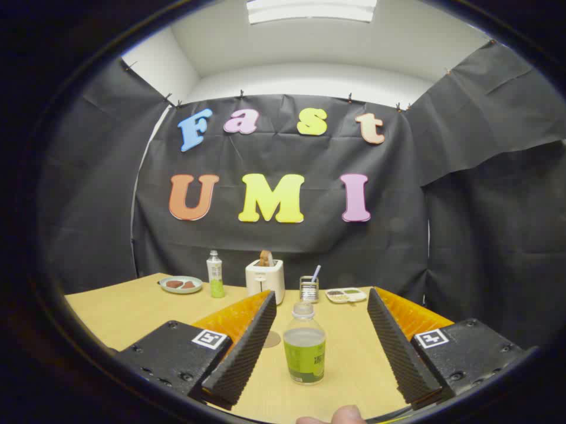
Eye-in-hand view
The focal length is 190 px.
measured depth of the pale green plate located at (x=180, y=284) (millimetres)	689
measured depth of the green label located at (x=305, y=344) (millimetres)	195
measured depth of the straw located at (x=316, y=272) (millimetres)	803
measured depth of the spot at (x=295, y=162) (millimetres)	1007
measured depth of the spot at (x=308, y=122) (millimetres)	1052
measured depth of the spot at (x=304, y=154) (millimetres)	1011
